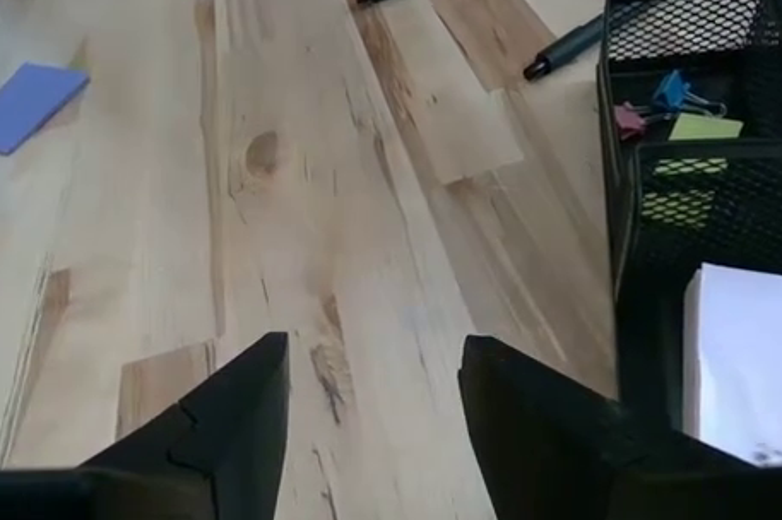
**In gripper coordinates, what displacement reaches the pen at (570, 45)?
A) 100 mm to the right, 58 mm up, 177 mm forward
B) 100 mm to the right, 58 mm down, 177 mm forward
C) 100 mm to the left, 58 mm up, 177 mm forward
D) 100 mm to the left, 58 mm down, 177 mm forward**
A

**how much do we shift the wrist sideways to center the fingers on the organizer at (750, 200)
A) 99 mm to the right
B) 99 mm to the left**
A

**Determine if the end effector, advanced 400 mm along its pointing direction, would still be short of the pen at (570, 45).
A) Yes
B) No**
B

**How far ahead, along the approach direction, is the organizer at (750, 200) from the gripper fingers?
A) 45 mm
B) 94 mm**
A

